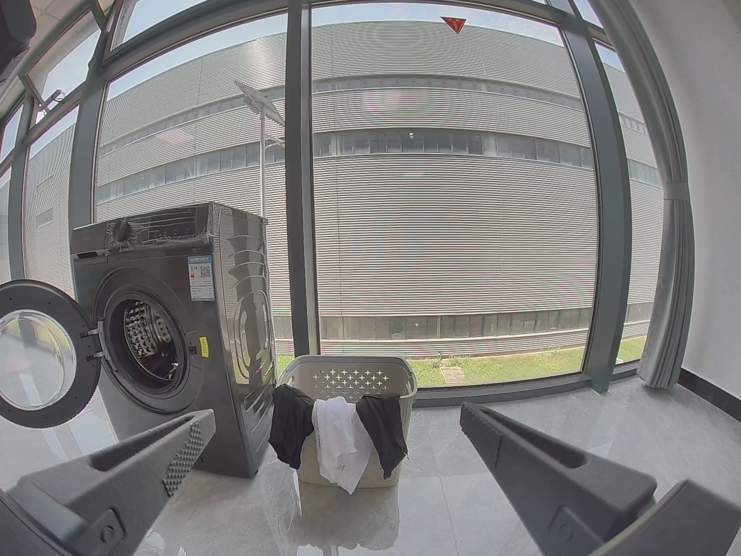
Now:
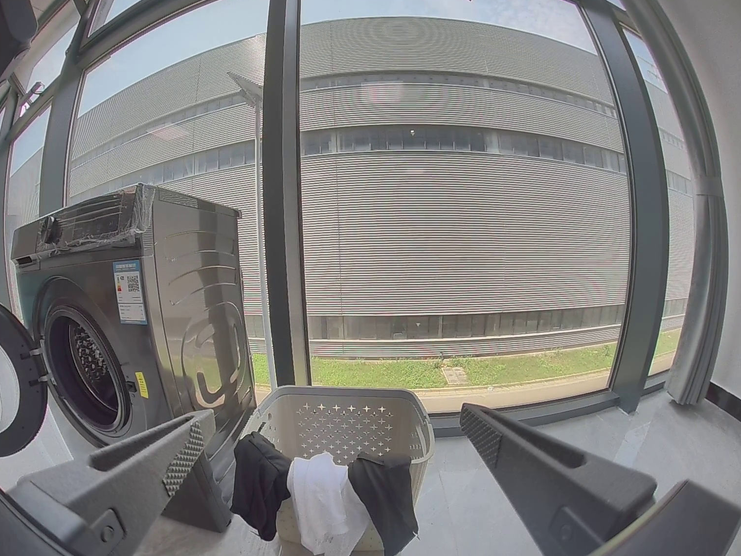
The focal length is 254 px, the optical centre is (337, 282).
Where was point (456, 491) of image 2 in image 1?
[441, 446]
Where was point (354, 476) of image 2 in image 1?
[360, 409]
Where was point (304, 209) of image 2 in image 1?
[314, 212]
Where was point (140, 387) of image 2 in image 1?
[202, 349]
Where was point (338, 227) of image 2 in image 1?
[338, 228]
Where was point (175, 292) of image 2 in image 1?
[231, 280]
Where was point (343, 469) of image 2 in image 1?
[352, 405]
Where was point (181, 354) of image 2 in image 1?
[232, 326]
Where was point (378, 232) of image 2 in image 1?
[376, 236]
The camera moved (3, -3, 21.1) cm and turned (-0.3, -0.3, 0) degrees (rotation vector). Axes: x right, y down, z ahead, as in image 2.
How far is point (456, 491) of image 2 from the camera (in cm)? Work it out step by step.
Same point in image 1: (441, 446)
Lens distortion: too large to triangulate
Depth ~ 58.6 cm
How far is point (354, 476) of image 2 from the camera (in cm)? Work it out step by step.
Same point in image 1: (360, 409)
Lens distortion: too large to triangulate
Depth ~ 37.4 cm
